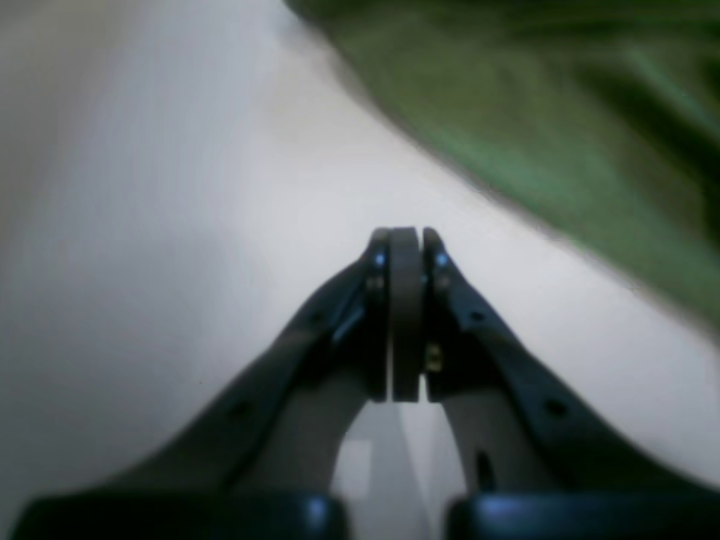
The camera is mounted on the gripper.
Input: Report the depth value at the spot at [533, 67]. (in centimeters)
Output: Maybe 18.0 centimeters.
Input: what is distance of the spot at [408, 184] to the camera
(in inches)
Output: Approximately 6.9 inches.
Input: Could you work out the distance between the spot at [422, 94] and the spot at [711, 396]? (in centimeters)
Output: The distance is about 16.6 centimeters.
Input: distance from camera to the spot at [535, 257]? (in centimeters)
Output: Approximately 15.6 centimeters.
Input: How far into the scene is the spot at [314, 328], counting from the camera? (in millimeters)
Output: Somewhere near 83 millimeters.
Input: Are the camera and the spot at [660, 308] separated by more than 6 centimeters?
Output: Yes.
